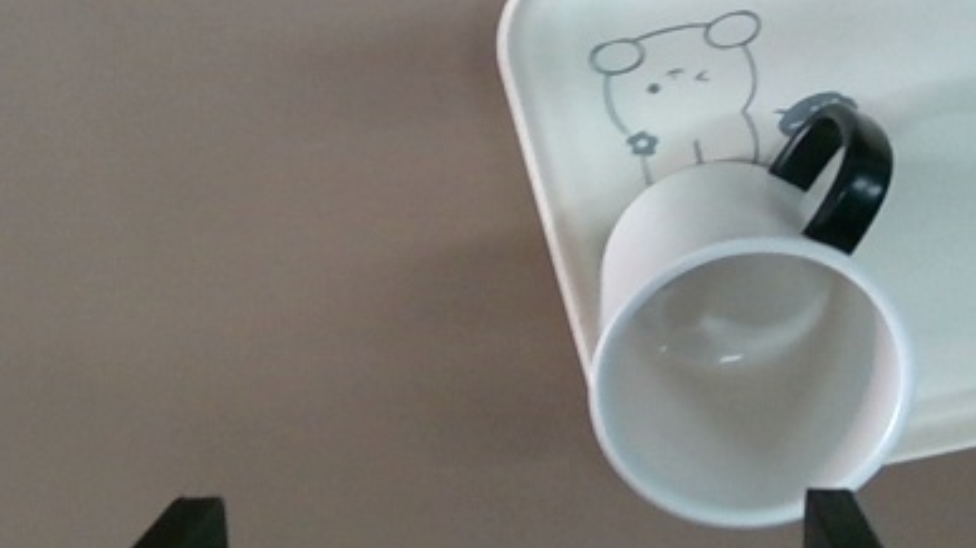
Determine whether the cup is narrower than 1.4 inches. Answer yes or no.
no
